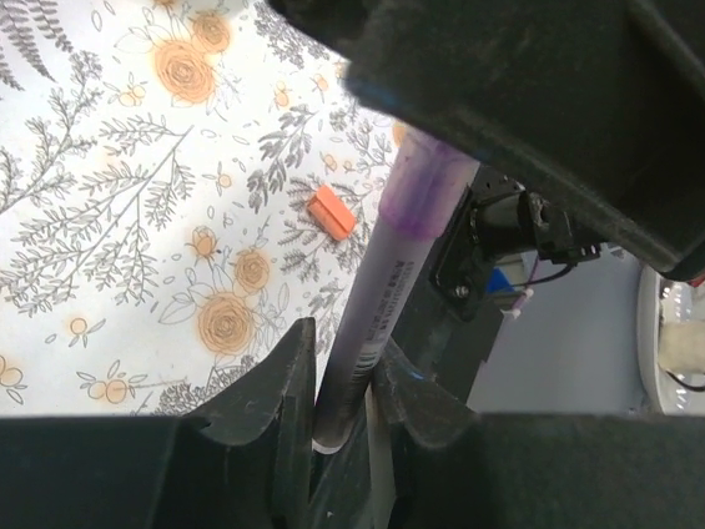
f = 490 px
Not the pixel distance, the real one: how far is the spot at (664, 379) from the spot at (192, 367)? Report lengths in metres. About 0.76 m.
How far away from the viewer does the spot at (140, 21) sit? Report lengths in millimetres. The camera is 312 mm from the spot at (140, 21).
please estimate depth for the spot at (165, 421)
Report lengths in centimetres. About 3 cm.
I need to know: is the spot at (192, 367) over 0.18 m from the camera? Yes.
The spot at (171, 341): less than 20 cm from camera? No.
